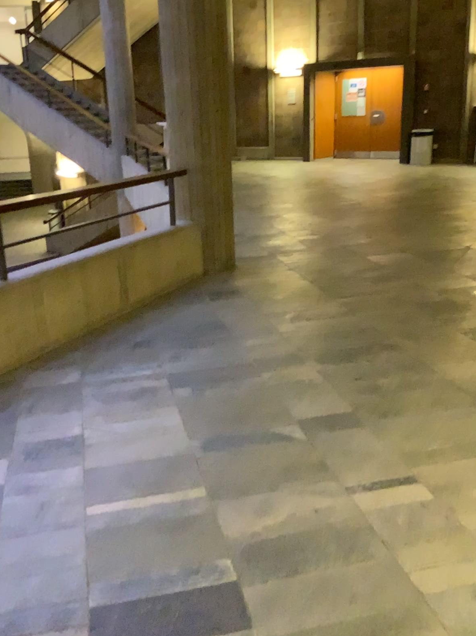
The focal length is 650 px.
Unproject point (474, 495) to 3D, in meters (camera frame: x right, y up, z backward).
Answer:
(0.86, -0.65, -2.40)

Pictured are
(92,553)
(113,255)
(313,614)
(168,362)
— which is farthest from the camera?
(113,255)

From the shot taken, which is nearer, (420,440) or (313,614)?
(313,614)

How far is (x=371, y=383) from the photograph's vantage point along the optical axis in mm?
3364

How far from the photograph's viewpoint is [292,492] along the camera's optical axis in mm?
2458

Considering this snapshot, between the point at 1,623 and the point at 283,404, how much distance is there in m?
1.63

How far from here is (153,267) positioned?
492 centimetres

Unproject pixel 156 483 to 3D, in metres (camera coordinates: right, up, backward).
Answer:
(-0.32, -0.64, -2.55)

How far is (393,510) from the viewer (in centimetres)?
233

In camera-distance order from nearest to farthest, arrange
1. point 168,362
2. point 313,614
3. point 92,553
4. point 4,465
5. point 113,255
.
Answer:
point 313,614, point 92,553, point 4,465, point 168,362, point 113,255

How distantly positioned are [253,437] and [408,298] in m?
2.25

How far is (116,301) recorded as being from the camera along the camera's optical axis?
14.9ft

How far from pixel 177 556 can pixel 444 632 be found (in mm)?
834

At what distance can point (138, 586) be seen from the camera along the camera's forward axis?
2.01 meters

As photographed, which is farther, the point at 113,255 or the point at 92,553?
the point at 113,255

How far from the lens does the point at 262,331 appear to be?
413cm

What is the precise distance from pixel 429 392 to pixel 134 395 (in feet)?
4.86

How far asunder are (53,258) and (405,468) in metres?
2.52

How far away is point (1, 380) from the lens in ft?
11.7

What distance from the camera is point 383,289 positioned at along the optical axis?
489cm

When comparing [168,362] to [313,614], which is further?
[168,362]

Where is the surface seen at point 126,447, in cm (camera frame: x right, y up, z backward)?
(-49, -56, -282)

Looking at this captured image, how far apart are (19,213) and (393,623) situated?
115 inches
